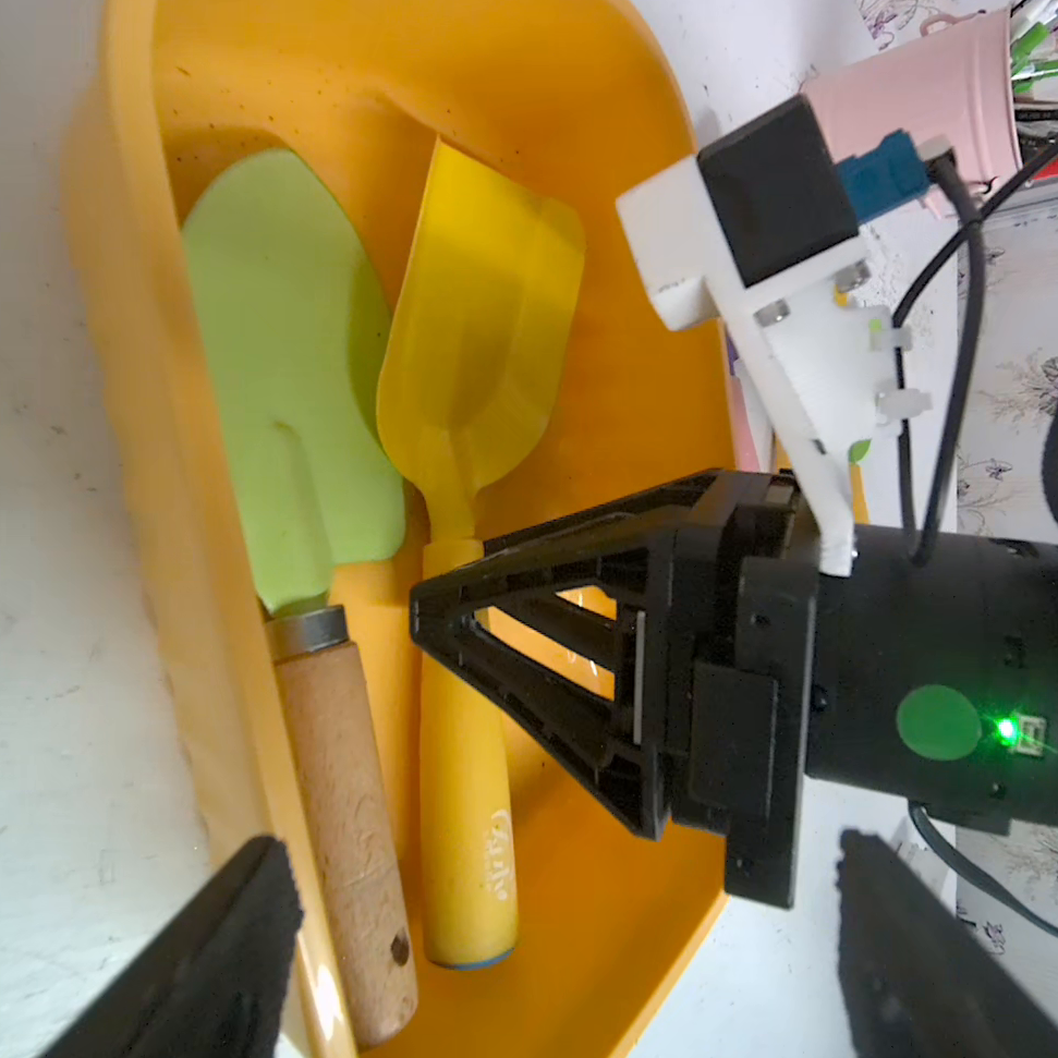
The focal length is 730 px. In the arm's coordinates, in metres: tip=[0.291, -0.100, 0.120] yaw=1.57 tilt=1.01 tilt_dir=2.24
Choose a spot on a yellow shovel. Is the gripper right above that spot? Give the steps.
Yellow shovel: at (481, 324)
Going straight down, the gripper lands at: (204, 730)
Offset right in the picture ≈ 0.070 m
Offset up in the picture ≈ 0.098 m
Picture right, in the arm's axes = (cos(yaw), sin(yaw)) = (cos(1.57), sin(1.57)) = (0.001, 1.000)
Picture up, in the arm's axes = (-sin(yaw), cos(yaw)) = (-1.000, 0.001)
Move = offset right * picture right + offset up * picture up = 0.070 * (0.001, 1.000) + 0.098 * (-1.000, 0.001) = (-0.098, 0.070) m
Goal = tip + move = (0.291, -0.100) + (-0.098, 0.070) = (0.193, -0.030) m
Distance to move = sqrt((-0.098)^2 + 0.070^2) = 0.120 m
Lined up (within 0.02 m)? 0.120 >= 0.02, so no
